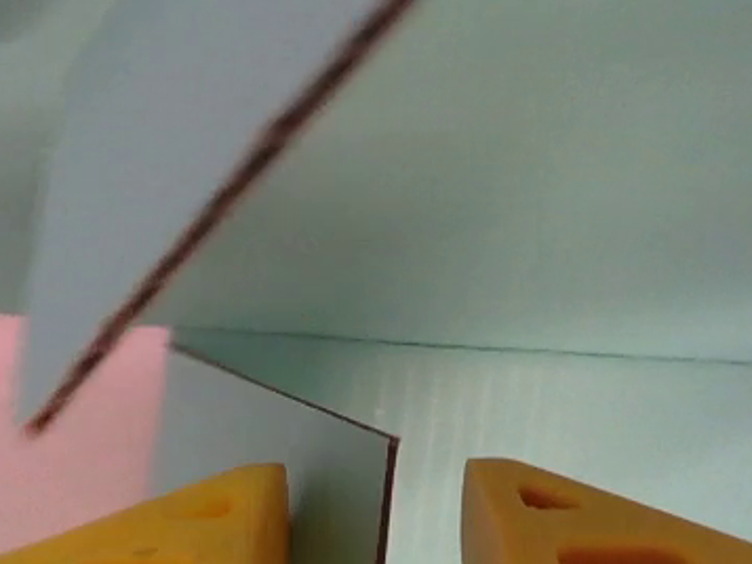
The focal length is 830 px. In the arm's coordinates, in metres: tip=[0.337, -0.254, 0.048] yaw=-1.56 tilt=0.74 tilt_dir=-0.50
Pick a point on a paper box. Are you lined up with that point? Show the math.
Paper box: pixel (559, 104)
Spot straight below the gripper: (275, 457)
Offset right in the image ≈ 0.054 m
Offset up in the image ≈ 0.062 m
Image right, in the arm's axes = (cos(yaw), sin(yaw)) = (cos(-1.56), sin(-1.56)) = (0.011, -1.000)
Image up, in the arm's axes = (-sin(yaw), cos(yaw)) = (1.000, 0.011)
Move = offset right · image right + offset up · image up = 0.054 · (0.011, -1.000) + 0.062 · (1.000, 0.011) = (0.063, -0.053) m
New position = tip + move = (0.337, -0.254) + (0.063, -0.053) = (0.400, -0.307) m
Distance to move = √(0.063² + (-0.053)²) = 0.082 m
Lined up (within 0.02 m)? 0.082 ≥ 0.02, so no
